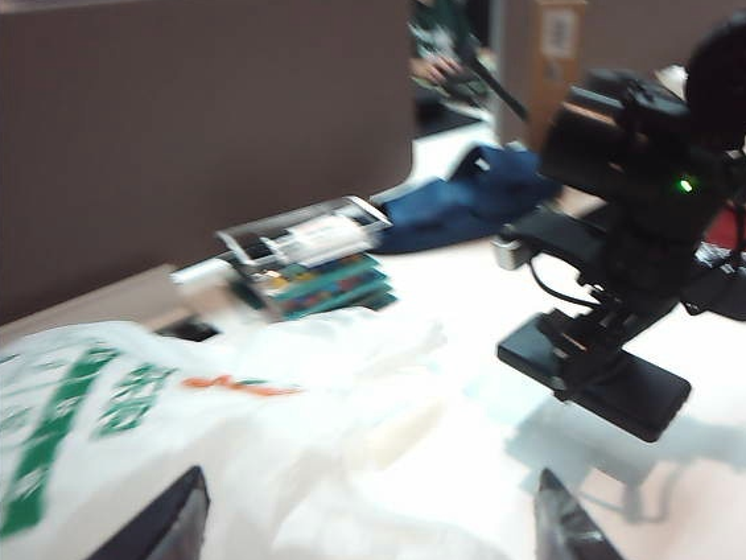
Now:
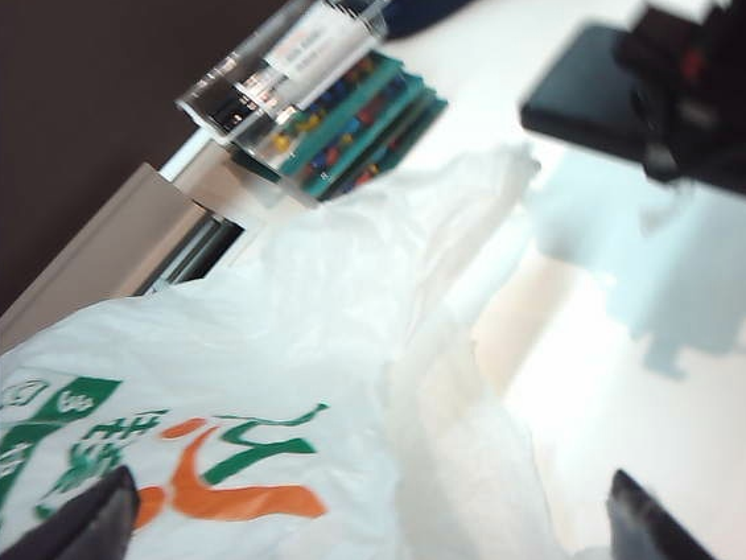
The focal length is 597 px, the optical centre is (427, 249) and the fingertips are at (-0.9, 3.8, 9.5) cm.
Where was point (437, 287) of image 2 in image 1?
[367, 379]
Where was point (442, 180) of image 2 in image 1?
[389, 322]
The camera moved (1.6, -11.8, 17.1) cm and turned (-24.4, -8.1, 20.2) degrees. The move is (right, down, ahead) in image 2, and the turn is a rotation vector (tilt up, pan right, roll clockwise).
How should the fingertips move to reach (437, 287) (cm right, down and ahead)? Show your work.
Match in image 1: (367, 379)
Lens distortion: small
Corrected for the turn = (367, 379) rotated by (24.4, 8.1, -20.2) degrees = (455, 123)
Disparity in y = 123 - 287 = -164 px
Pixels from centre = 123 - 249 = -126 px
Depth = (focal length · move down - pixels from centre · move ahead) / disparity = (597 · (-11.8) - (-126) · 17.1) / (-164) = (-7044.6 - (-2154.6)) / (-164) = -4890 / (-164) = 29.8 cm
Right of the camera = (x - centre x) · depth / focal length = (437 - 427) · 29.8 / 597 = 0.5 cm
Down from the camera = (y - centre y) · depth / focal length = (287 - 249) · 29.8 / 597 = 1.9 cm
From the fingertips = (right, down, depth) - fingertips = (0.5, 1.9, 29.8) - (-0.9, 3.8, 9.5) = (1.4, -1.9, 20.3) cm
If I closed now, would that point be between the fingertips? no
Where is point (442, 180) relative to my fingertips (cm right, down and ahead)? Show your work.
Match in image 1: (389, 322)
Lens distortion: small
Corrected for the turn = (389, 322) rotated by (24.4, 8.1, -20.2) degrees = (456, 60)
Disparity in y = 60 - 180 = -120 px
Pixels from centre = 60 - 249 = -189 px
Depth = (focal length · move down - pixels from centre · move ahead) / disparity = (597 · (-11.8) - (-189) · 17.1) / (-120) = (-7044.6 - (-3231.9)) / (-120) = -3812.7 / (-120) = 31.8 cm
Right of the camera = (x - centre x) · depth / focal length = (442 - 427) · 31.8 / 597 = 0.8 cm
Down from the camera = (y - centre y) · depth / focal length = (180 - 249) · 31.8 / 597 = -3.7 cm
From the fingertips = (right, down, depth) - fingertips = (0.8, -3.7, 31.8) - (-0.9, 3.8, 9.5) = (1.7, -7.5, 22.3) cm
If I closed now, would that point be between the fingertips? no
